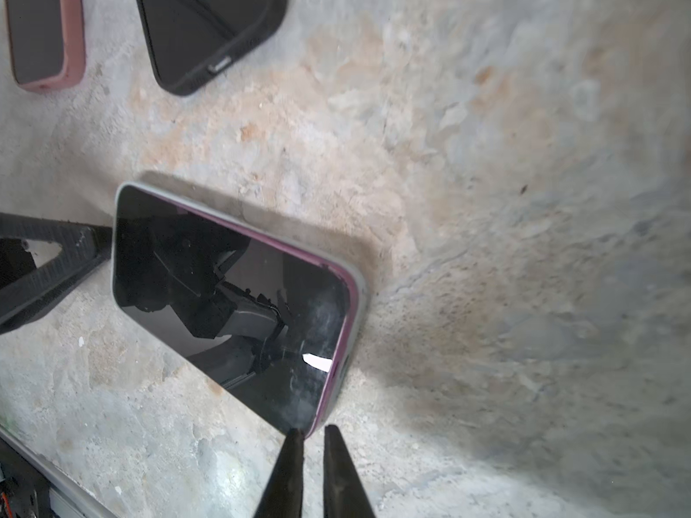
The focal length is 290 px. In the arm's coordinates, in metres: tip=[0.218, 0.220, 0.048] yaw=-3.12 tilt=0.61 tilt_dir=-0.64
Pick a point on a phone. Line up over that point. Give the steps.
Phone: at (254, 305)
Where the gripper would land: (338, 403)
Offset right in the picture ≈ -0.035 m
Offset up in the picture ≈ 0.036 m
Picture right, in the arm's axes = (cos(yaw), sin(yaw)) = (cos(-3.12), sin(-3.12)) = (-1.000, -0.022)
Picture up, in the arm's axes = (-sin(yaw), cos(yaw)) = (0.022, -1.000)
Move = offset right × picture right + offset up × picture up = -0.035 × (-1.000, -0.022) + 0.036 × (0.022, -1.000) = (0.036, -0.035) m
New position = tip + move = (0.218, 0.220) + (0.036, -0.035) = (0.254, 0.185) m
Length of the move = √(0.036² + (-0.035)²) = 0.050 m
Lined up to begin with (within 0.02 m)? 0.050 ≥ 0.02, so no
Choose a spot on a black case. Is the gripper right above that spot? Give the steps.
Black case: at (259, 31)
Where the gripper would land: (338, 403)
Offset right in the picture ≈ -0.033 m
Offset up in the picture ≈ 0.140 m
Picture right, in the arm's axes = (cos(yaw), sin(yaw)) = (cos(-3.12), sin(-3.12)) = (-1.000, -0.022)
Picture up, in the arm's axes = (-sin(yaw), cos(yaw)) = (0.022, -1.000)
Move = offset right × picture right + offset up × picture up = -0.033 × (-1.000, -0.022) + 0.140 × (0.022, -1.000) = (0.036, -0.139) m
New position = tip + move = (0.218, 0.220) + (0.036, -0.139) = (0.254, 0.081) m
Length of the move = √(0.036² + (-0.139)²) = 0.144 m
Lined up (within 0.02 m)? 0.144 ≥ 0.02, so no
